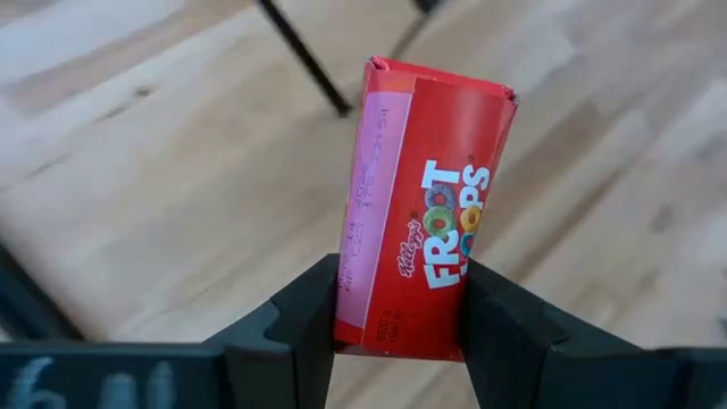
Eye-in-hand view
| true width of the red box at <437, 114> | 3 cm |
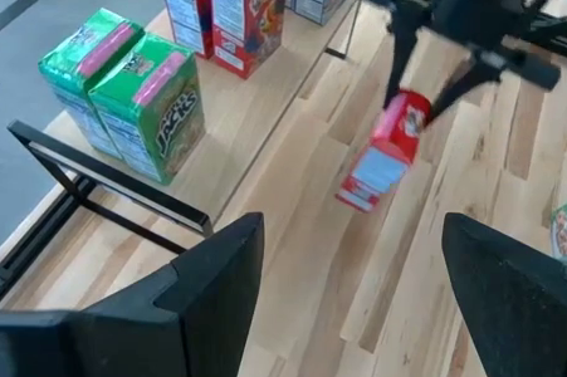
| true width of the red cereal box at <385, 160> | 4 cm |
